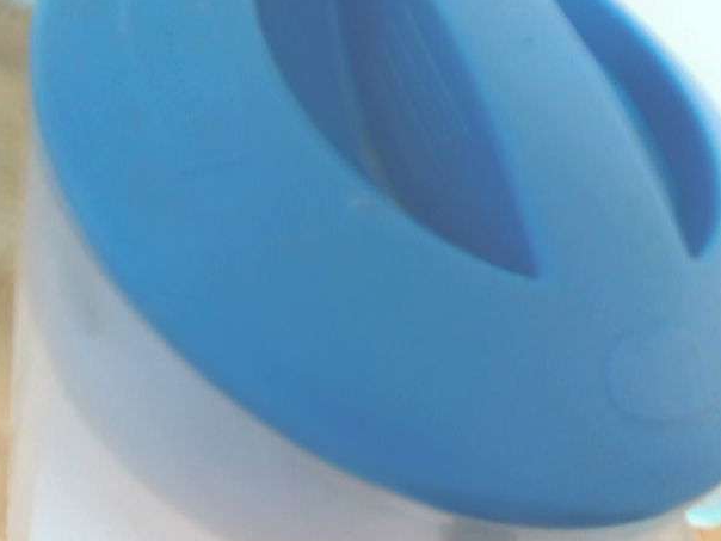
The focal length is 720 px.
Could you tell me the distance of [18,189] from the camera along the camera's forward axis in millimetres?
563

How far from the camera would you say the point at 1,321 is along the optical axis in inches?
19.72

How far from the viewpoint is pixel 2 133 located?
1.928ft

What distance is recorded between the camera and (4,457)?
0.452m

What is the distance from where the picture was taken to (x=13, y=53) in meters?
0.636

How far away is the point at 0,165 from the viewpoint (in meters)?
0.570

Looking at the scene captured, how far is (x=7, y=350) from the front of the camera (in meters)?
0.491

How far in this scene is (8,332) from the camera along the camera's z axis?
49.9cm
